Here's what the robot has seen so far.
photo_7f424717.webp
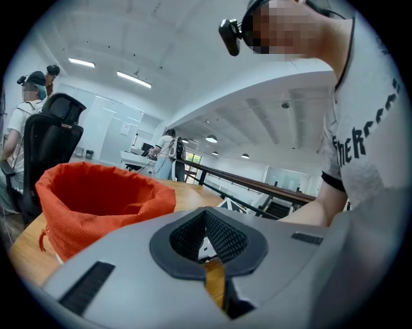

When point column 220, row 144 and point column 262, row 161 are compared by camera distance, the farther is point column 220, row 144.
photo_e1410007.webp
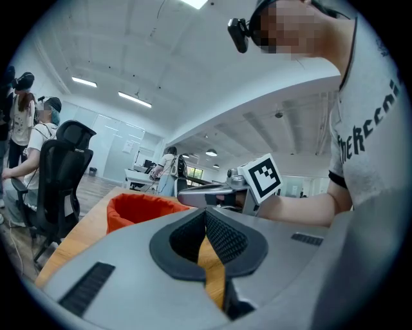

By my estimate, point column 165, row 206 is 0.26 m from the camera.
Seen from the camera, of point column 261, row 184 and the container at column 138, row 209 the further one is the container at column 138, row 209.
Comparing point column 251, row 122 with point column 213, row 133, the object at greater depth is point column 213, row 133.
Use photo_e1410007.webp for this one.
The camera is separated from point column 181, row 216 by 0.09 m.
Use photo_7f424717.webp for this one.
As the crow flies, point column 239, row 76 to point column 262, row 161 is 4.59 m.
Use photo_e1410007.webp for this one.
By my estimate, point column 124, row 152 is 3.26 m from the camera.
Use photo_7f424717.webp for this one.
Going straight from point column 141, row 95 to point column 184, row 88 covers 1.86 m.
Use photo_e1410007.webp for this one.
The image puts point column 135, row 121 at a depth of 3.41 m.
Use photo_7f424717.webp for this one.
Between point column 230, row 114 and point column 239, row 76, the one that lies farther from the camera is point column 230, row 114.
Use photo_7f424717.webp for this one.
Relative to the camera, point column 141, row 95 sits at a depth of 3.11 m.
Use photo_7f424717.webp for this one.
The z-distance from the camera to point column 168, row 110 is 3.98 m.
